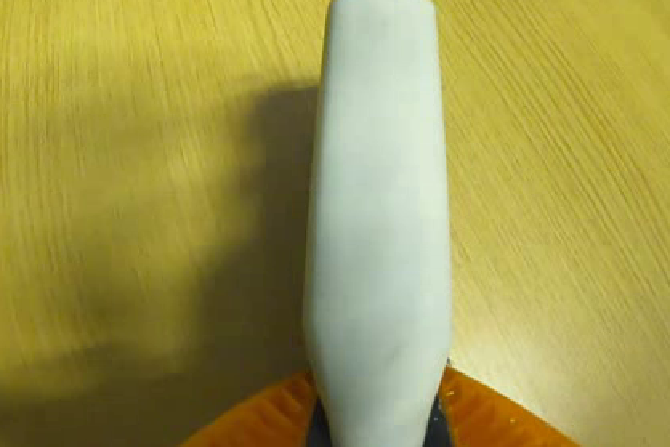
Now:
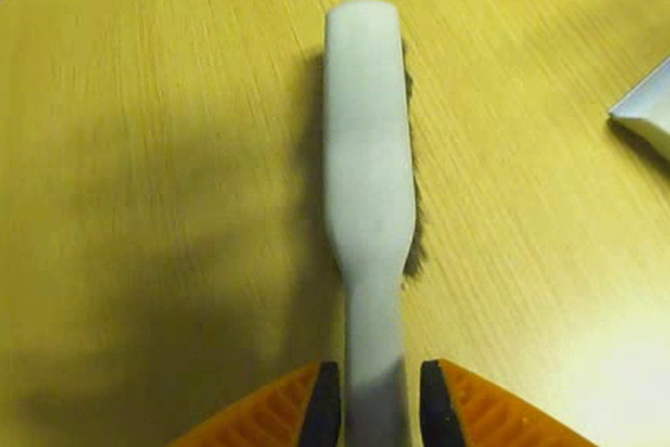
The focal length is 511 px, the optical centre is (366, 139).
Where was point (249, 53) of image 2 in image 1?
[155, 14]
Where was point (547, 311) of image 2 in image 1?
[476, 310]
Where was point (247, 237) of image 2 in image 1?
[135, 217]
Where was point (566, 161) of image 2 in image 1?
[495, 150]
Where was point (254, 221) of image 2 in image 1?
[144, 198]
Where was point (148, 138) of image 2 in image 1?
[33, 99]
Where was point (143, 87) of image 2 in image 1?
[35, 43]
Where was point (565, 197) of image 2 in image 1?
[493, 188]
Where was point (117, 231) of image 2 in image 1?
out of view
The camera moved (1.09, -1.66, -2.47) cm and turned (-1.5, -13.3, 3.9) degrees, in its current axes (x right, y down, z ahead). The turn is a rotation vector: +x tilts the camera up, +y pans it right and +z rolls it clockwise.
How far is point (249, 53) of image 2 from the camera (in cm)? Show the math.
In image 1: (155, 14)
Lens distortion: too large to triangulate
Estimated depth ~ 26.2 cm
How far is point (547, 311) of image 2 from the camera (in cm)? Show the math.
In image 1: (476, 310)
Lens distortion: too large to triangulate
Estimated depth ~ 18.5 cm
